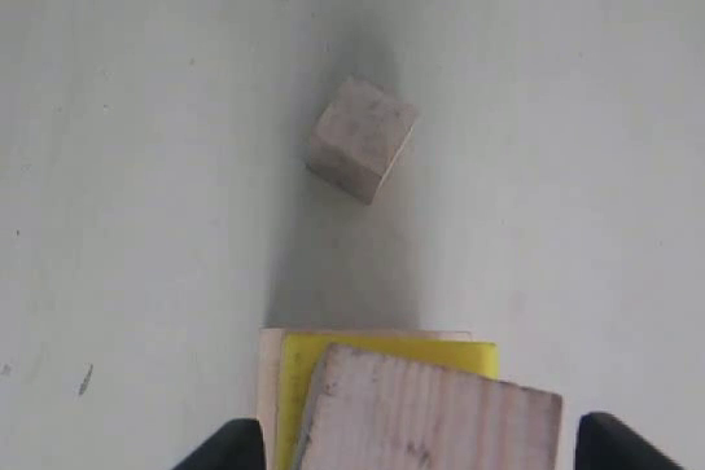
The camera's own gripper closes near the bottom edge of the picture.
* **Cam view up-or-down from the tool axis for the small cube at (364, 128):** up
